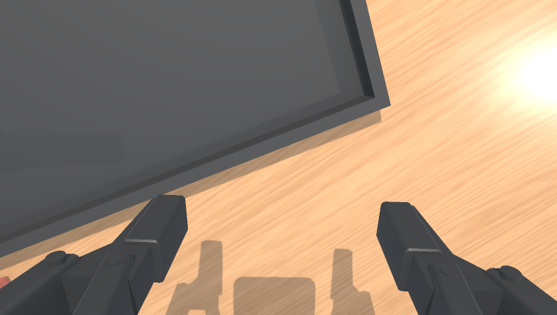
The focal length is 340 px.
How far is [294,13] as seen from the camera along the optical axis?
6.85 inches

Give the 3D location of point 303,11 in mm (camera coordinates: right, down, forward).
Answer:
(13, -75, 174)

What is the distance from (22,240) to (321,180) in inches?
6.62

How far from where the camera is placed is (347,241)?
22.8cm

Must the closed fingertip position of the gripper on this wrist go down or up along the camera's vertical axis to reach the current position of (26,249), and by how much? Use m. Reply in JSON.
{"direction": "down", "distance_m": 0.032}

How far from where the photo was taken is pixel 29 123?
0.17 metres

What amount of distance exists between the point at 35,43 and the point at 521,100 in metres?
0.27

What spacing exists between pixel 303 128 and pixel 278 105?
20mm

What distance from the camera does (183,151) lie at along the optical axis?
0.19m

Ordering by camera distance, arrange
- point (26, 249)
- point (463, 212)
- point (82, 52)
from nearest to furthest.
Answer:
1. point (82, 52)
2. point (26, 249)
3. point (463, 212)

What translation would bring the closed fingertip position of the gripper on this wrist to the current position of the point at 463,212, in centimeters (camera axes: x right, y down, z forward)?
(12.5, 1.7, 11.1)

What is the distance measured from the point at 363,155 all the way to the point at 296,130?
0.05 meters

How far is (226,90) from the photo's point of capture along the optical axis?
18.2 cm

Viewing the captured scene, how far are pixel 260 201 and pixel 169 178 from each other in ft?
0.19

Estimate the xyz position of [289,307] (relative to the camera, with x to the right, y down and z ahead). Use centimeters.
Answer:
(0.8, 10.6, 24.0)

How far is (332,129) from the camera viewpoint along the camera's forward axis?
20.0 cm

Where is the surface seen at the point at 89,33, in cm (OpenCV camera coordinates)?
(-9.1, -6.0, 16.4)

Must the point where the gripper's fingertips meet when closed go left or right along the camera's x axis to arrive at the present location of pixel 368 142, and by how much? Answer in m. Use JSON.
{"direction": "right", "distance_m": 0.053}

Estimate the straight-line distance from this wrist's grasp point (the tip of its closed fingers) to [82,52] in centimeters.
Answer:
12.9

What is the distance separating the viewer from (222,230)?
0.698ft

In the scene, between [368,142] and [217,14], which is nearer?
[217,14]

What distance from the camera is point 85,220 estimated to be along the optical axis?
0.599 ft

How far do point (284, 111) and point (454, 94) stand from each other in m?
0.10

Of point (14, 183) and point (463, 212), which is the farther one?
point (463, 212)

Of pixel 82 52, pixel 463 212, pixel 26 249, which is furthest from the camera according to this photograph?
pixel 463 212

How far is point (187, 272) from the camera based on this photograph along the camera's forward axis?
219 millimetres
